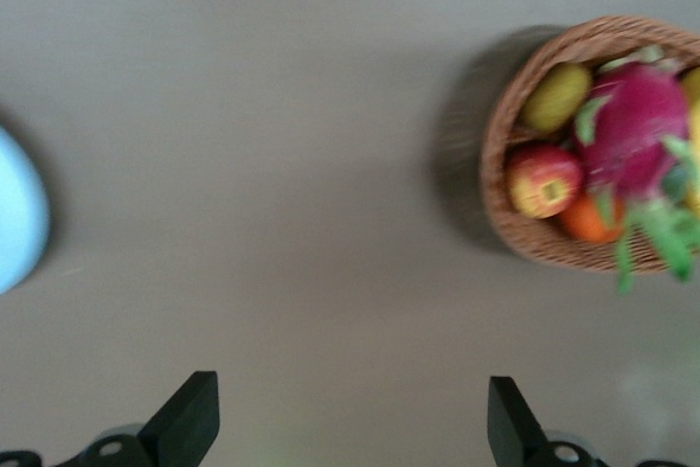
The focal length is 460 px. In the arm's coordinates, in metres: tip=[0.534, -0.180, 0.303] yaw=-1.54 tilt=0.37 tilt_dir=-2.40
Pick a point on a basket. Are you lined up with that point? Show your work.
Basket: pixel (601, 39)
Spot straight below the gripper: (292, 182)
Error right in the image ~ 0.278 m
Error up in the image ~ 0.126 m
Image right, in the arm's axes = (cos(yaw), sin(yaw)) = (cos(-1.54), sin(-1.54)) = (0.031, -1.000)
Image up, in the arm's axes = (-sin(yaw), cos(yaw)) = (1.000, 0.031)
Move = error right * image right + error up * image up = 0.278 * (0.031, -1.000) + 0.126 * (1.000, 0.031) = (0.135, -0.274) m
Goal = tip + move = (0.534, -0.180) + (0.135, -0.274) = (0.669, -0.454) m
Distance to move = sqrt(0.135**2 + (-0.274)**2) = 0.305 m
Lined up (within 0.02 m)? 0.305 >= 0.02, so no
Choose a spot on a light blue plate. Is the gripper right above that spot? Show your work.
Light blue plate: pixel (25, 211)
Spot straight below the gripper: (292, 182)
Error right in the image ~ -0.224 m
Error up in the image ~ -0.002 m
Image right, in the arm's axes = (cos(yaw), sin(yaw)) = (cos(-1.54), sin(-1.54)) = (0.031, -1.000)
Image up, in the arm's axes = (-sin(yaw), cos(yaw)) = (1.000, 0.031)
Move = error right * image right + error up * image up = -0.224 * (0.031, -1.000) + (-0.002) * (1.000, 0.031) = (-0.009, 0.224) m
Goal = tip + move = (0.534, -0.180) + (-0.009, 0.224) = (0.525, 0.044) m
Distance to move = sqrt((-0.009)**2 + 0.224**2) = 0.224 m
Lined up (within 0.02 m)? 0.224 >= 0.02, so no
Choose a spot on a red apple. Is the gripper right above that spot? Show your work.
Red apple: pixel (543, 174)
Spot straight below the gripper: (292, 182)
Error right in the image ~ 0.225 m
Error up in the image ~ 0.009 m
Image right, in the arm's axes = (cos(yaw), sin(yaw)) = (cos(-1.54), sin(-1.54)) = (0.031, -1.000)
Image up, in the arm's axes = (-sin(yaw), cos(yaw)) = (1.000, 0.031)
Move = error right * image right + error up * image up = 0.225 * (0.031, -1.000) + 0.009 * (1.000, 0.031) = (0.016, -0.225) m
Goal = tip + move = (0.534, -0.180) + (0.016, -0.225) = (0.550, -0.405) m
Distance to move = sqrt(0.016**2 + (-0.225)**2) = 0.226 m
Lined up (within 0.02 m)? 0.226 >= 0.02, so no
